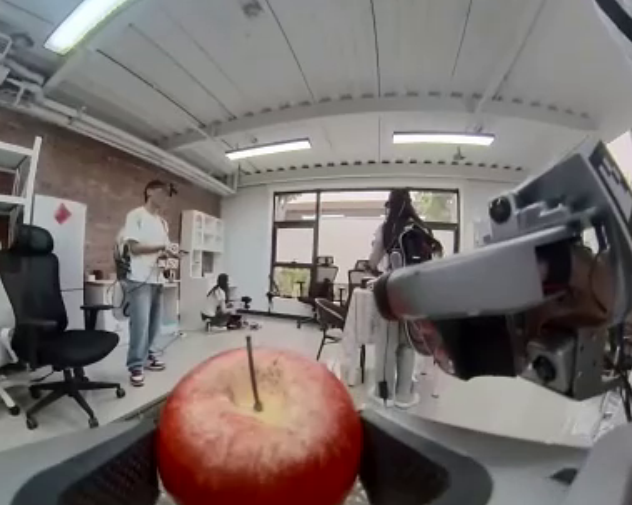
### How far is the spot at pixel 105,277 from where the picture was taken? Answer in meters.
2.22 meters

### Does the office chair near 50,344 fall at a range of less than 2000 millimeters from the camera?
yes

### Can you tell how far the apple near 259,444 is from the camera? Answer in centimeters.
8 centimeters

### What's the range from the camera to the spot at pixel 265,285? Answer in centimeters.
464 centimeters

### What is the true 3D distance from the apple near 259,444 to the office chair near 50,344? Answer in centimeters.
146 centimeters

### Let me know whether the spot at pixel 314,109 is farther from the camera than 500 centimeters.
no

